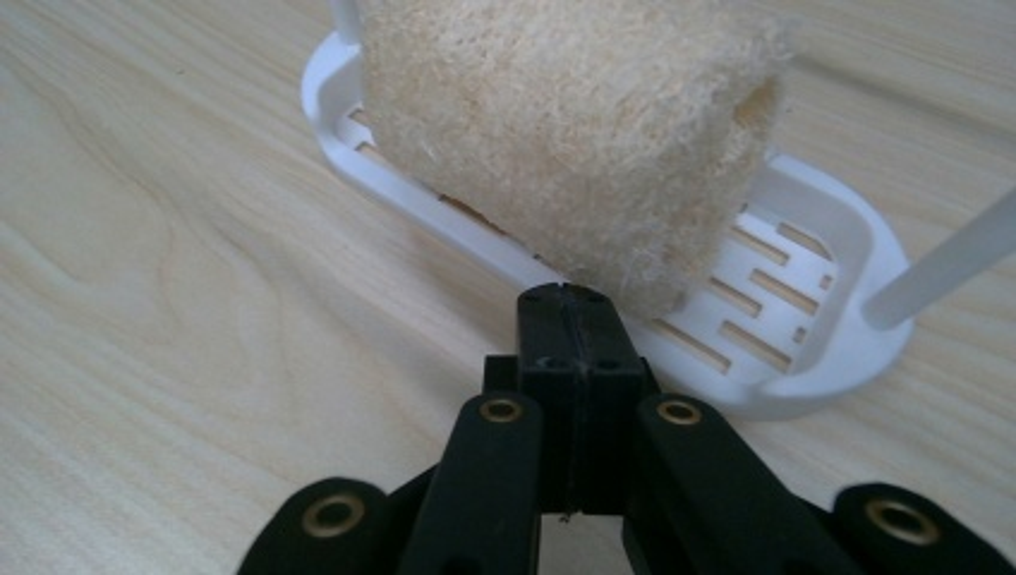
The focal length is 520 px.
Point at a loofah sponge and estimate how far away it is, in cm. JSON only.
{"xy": [576, 113], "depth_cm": 8.7}
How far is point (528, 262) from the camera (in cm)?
13.1
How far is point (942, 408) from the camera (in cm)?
11.7
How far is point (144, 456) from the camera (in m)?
0.114
